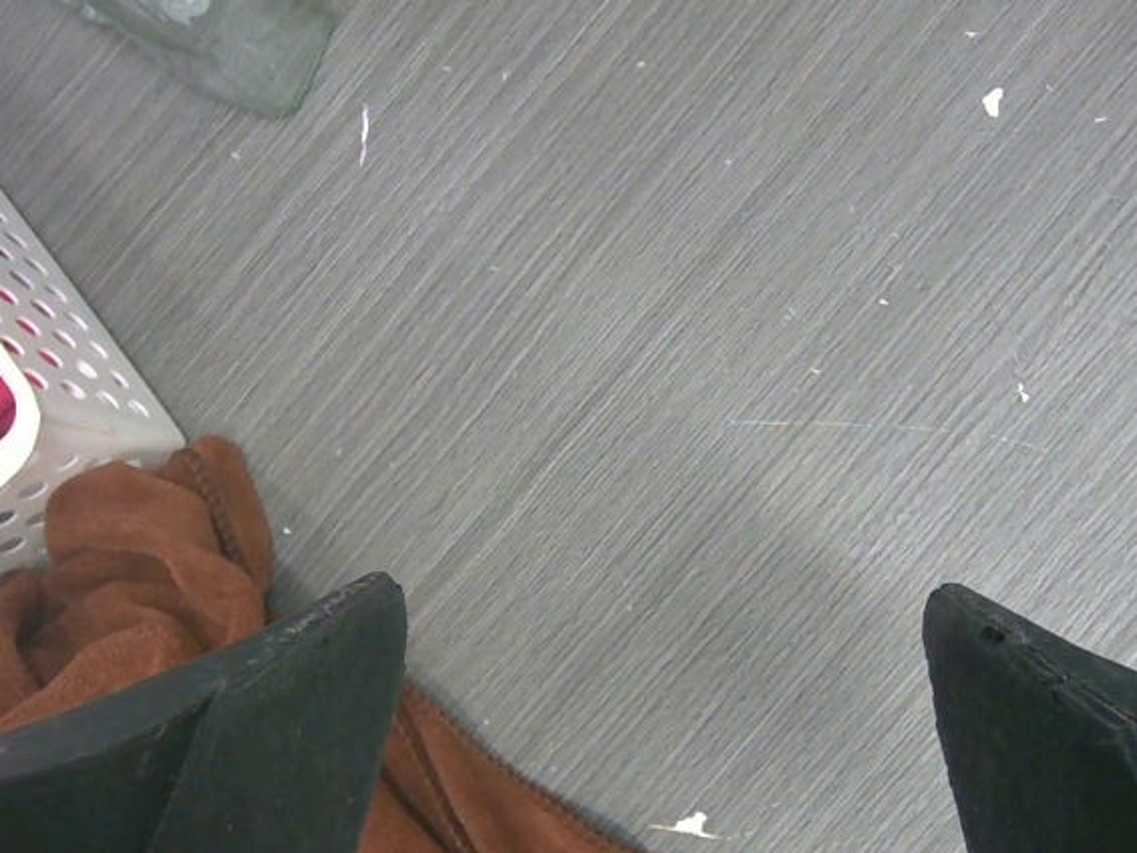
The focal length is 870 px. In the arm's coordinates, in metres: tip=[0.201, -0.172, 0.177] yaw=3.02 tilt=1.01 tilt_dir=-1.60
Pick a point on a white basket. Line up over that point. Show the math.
White basket: at (91, 421)
Where the gripper would land: (734, 598)
Gap right in the image ≈ -0.212 m
Gap up in the image ≈ 0.058 m
Image right, in the arm's axes = (cos(yaw), sin(yaw)) = (cos(3.02), sin(3.02)) = (-0.993, 0.121)
Image up, in the arm's axes = (-sin(yaw), cos(yaw)) = (-0.121, -0.993)
Move = gap right × image right + gap up × image up = -0.212 × (-0.993, 0.121) + 0.058 × (-0.121, -0.993) = (0.203, -0.083) m
Target = tip + move = (0.201, -0.172) + (0.203, -0.083) = (0.404, -0.255) m
Length of the move = √(0.203² + (-0.083)²) = 0.219 m
Already lined up (within 0.02 m)? 0.219 ≥ 0.02, so no
